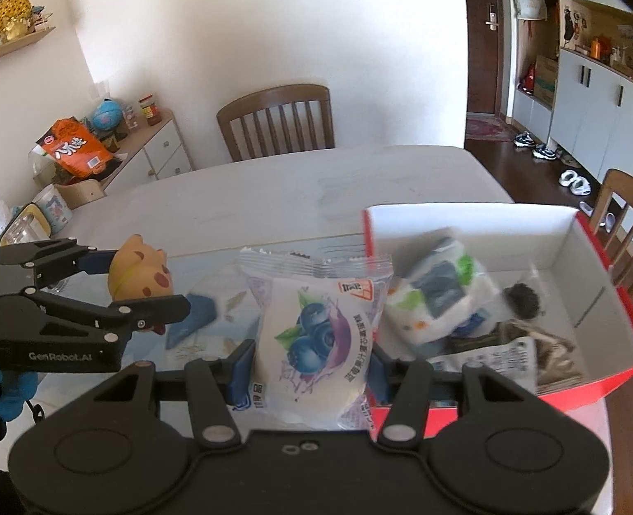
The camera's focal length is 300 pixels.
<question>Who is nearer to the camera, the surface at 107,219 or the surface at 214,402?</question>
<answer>the surface at 214,402</answer>
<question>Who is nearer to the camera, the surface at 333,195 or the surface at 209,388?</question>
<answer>the surface at 209,388</answer>
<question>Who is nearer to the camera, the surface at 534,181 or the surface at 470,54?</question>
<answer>the surface at 534,181</answer>
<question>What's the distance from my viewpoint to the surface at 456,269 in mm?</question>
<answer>about 270 mm</answer>
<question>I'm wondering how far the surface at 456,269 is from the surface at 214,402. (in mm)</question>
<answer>about 258 mm</answer>
